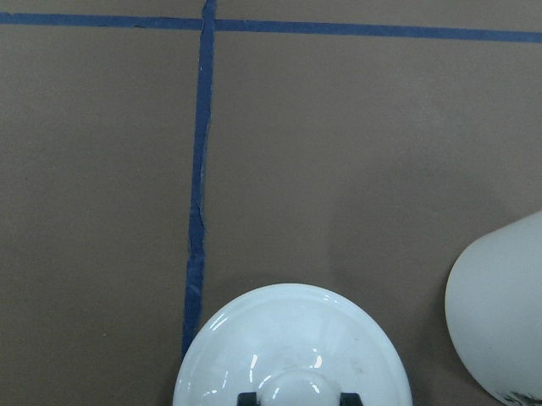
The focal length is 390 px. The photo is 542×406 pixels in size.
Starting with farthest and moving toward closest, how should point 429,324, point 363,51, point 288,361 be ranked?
point 363,51 → point 429,324 → point 288,361

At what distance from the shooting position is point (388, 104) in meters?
0.262

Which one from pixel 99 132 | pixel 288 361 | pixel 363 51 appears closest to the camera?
pixel 288 361

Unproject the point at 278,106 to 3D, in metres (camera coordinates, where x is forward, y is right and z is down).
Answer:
(0.257, 0.005, -0.064)

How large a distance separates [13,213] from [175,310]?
110 millimetres

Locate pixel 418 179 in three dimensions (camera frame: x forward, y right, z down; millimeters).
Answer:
(247, 93, -16)

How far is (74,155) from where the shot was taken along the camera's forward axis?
0.781ft

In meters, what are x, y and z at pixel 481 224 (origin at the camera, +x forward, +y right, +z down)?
(0.240, 0.128, 0.012)

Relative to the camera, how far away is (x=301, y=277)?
22.3cm

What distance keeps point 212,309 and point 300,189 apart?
0.087 m

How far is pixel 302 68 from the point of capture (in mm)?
267

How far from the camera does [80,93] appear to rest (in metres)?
0.251

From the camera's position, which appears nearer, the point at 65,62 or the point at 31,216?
the point at 31,216

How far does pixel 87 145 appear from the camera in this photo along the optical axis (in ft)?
0.788

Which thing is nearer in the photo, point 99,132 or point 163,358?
point 163,358

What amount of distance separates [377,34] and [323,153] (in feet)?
0.341

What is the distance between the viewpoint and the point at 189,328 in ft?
0.692

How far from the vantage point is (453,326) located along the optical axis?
0.679 ft

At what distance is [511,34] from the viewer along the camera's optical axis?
287 mm

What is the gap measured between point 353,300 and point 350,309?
0.080 feet

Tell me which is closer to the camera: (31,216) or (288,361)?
(288,361)

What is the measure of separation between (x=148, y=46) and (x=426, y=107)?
191 millimetres

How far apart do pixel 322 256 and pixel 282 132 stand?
0.083 metres
